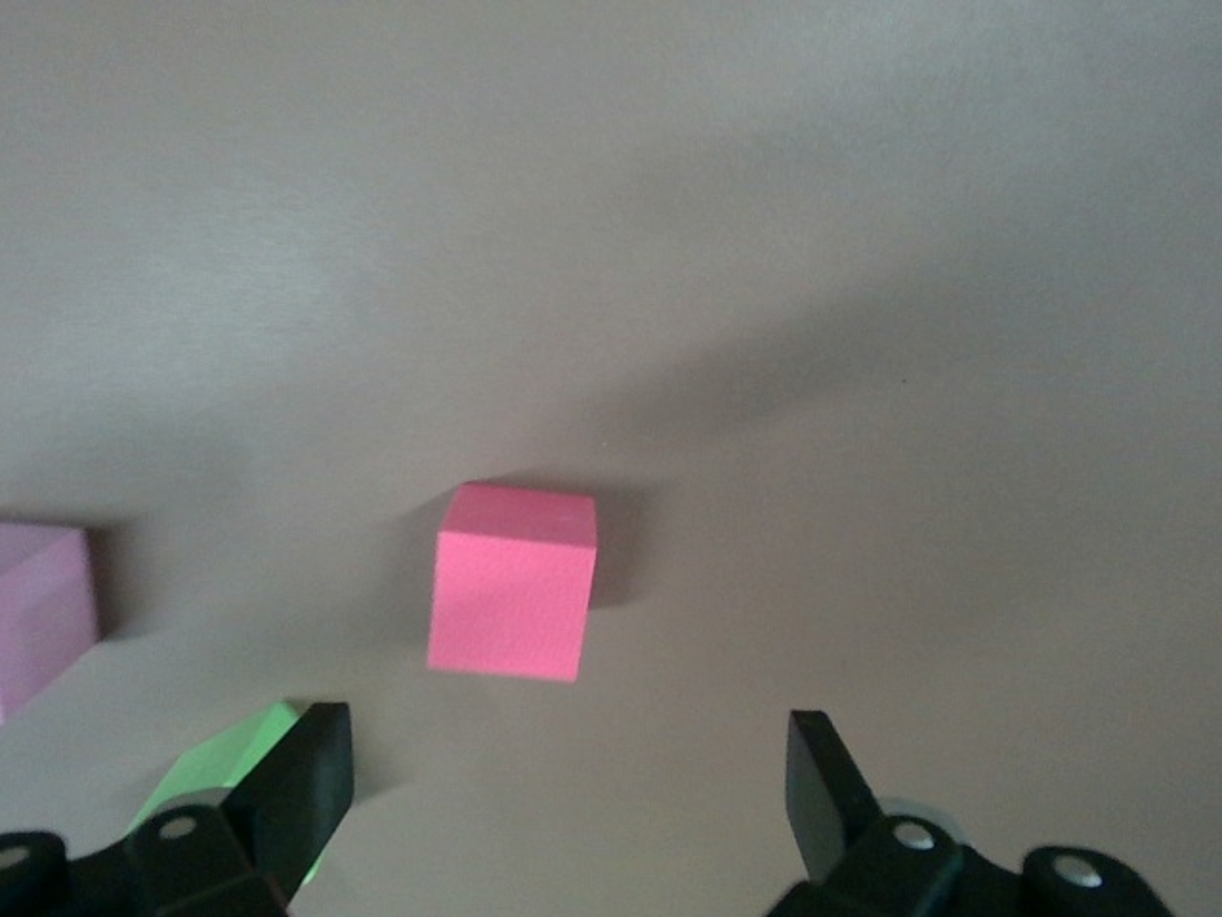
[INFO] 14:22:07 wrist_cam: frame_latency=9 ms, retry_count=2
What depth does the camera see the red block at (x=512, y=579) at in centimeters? Roughly 28.8 cm
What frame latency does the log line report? 9 ms
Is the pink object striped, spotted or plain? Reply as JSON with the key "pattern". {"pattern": "plain"}
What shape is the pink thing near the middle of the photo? A cube
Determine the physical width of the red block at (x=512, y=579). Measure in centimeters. Roughly 6.0 cm
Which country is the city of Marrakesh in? Marrakesh is in Morocco.
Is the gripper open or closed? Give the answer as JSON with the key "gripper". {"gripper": "open"}
